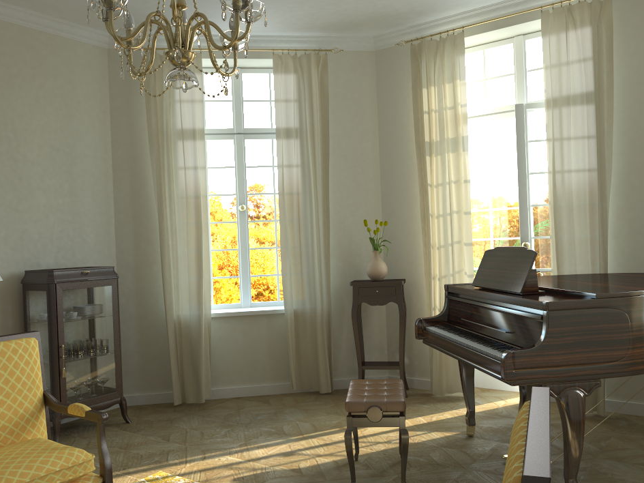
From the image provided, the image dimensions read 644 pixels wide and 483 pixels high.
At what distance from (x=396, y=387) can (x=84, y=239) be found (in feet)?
11.0

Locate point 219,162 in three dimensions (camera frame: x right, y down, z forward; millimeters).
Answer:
(-1085, -830, 6375)

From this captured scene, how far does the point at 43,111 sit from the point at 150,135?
94 cm

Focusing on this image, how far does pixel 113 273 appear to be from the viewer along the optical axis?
5.25 metres

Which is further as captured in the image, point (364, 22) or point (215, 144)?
point (215, 144)

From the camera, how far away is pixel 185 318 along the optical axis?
5.84 meters

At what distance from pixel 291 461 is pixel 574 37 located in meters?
4.04

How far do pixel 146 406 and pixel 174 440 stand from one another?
1.20 m

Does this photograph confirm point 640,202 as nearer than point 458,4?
Yes

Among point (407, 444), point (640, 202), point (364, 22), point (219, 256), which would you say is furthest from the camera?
point (219, 256)

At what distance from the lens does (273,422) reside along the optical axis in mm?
5141

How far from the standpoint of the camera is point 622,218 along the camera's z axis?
16.4 ft

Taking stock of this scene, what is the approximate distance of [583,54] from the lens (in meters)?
5.00

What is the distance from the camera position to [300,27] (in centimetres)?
586

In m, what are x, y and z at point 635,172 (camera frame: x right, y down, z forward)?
(2.55, -0.56, 4.92)

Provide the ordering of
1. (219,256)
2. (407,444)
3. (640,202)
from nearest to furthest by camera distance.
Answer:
1. (407,444)
2. (640,202)
3. (219,256)

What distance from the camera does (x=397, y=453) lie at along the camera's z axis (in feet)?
14.0

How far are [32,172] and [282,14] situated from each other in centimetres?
262

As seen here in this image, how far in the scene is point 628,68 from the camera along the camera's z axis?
4937mm

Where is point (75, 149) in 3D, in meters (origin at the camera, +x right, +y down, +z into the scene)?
(-2.28, -0.85, 5.59)

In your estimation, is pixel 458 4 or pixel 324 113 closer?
pixel 458 4

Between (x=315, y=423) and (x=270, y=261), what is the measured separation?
1.98 meters

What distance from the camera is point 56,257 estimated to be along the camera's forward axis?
5.40 m
